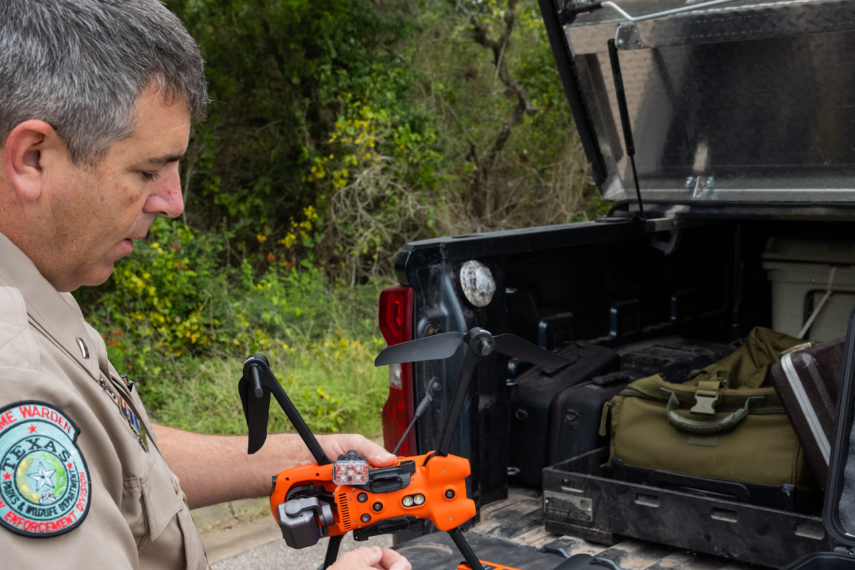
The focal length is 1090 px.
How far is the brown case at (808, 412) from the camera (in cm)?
273.6
